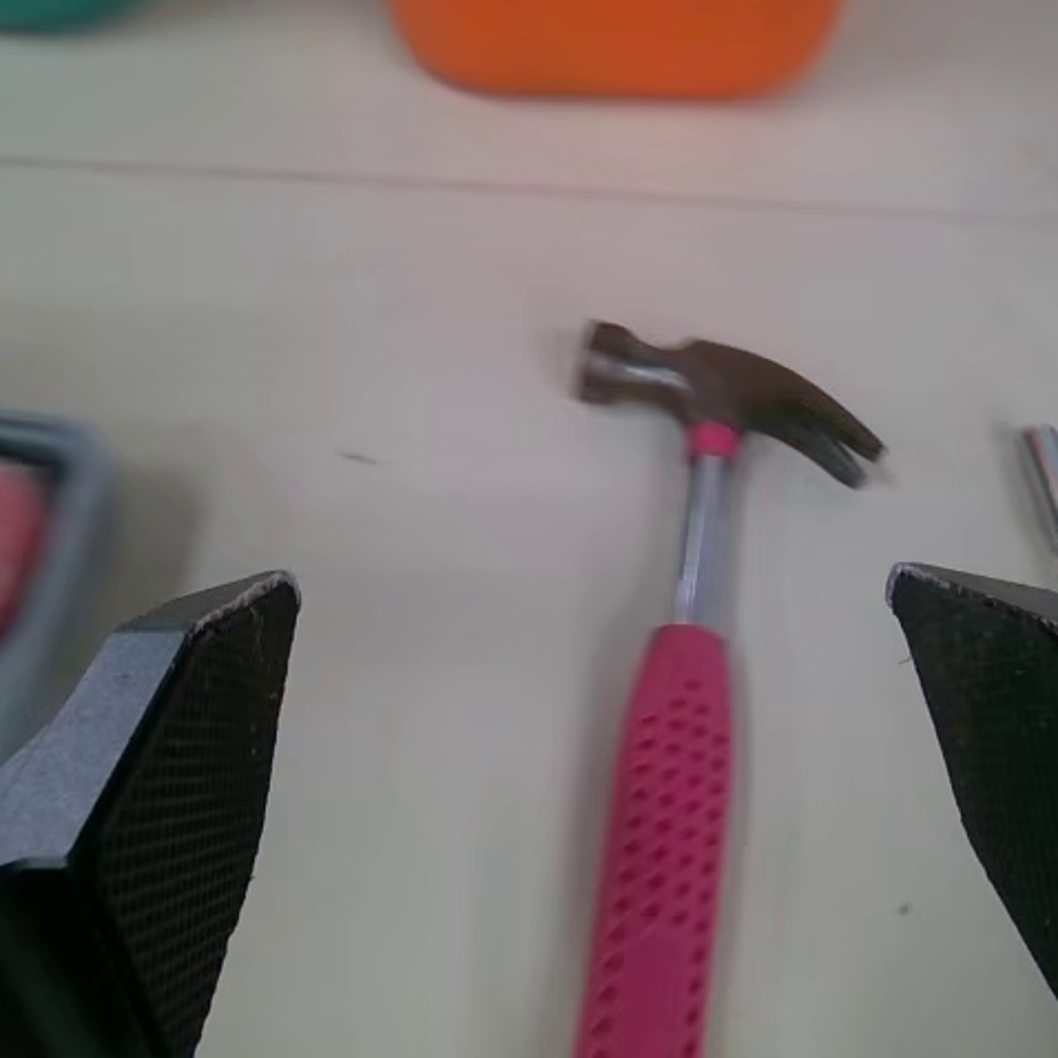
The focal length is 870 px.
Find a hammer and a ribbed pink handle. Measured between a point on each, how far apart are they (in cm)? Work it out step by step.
Hammer: at (658, 901), depth ≈ 15.3 cm
Ribbed pink handle: at (654, 946), depth ≈ 14.9 cm
Difference across the image ≈ 0.6 cm
Depth difference = 15.3 - 14.9 = 0.4 cm
Straight-line distance = √(difference across the image² + depth difference²) = √(0.6² + 0.4²) = 0.7 cm
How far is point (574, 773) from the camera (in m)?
0.168
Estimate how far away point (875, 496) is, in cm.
20.6
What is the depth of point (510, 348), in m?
0.227
